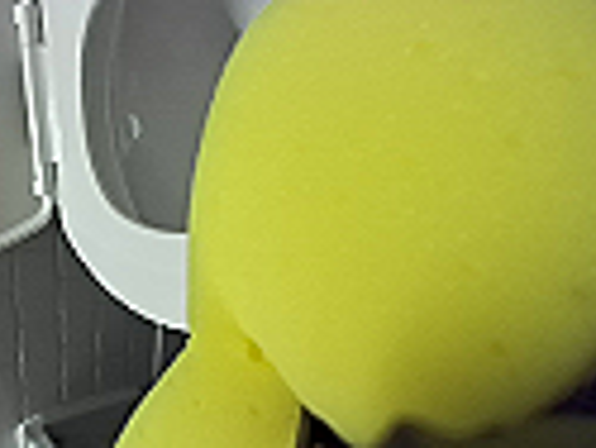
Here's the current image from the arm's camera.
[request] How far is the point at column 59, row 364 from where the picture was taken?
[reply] About 87.1 cm
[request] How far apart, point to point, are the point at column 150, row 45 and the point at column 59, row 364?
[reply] About 74.5 cm
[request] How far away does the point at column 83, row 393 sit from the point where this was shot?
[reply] About 93.5 cm
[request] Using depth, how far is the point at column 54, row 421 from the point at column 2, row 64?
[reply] About 77.3 cm
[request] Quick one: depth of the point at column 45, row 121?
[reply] About 44.9 cm
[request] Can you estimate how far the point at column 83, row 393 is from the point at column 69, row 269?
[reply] About 32.0 cm
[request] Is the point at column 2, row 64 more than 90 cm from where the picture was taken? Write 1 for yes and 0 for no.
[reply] 0
